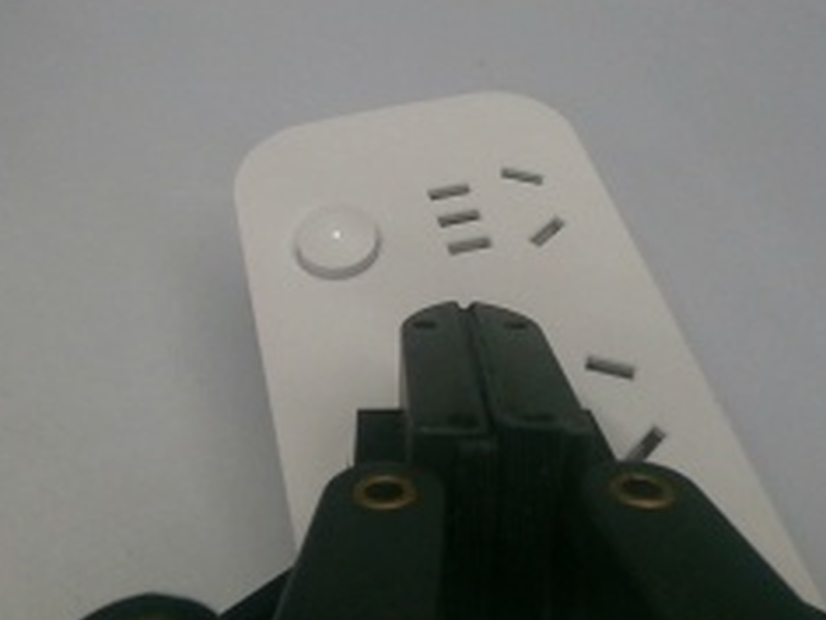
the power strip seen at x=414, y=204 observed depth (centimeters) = 14
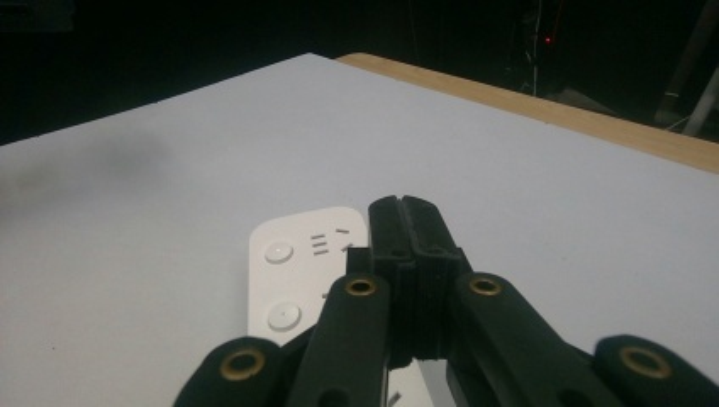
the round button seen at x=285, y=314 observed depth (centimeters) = 17
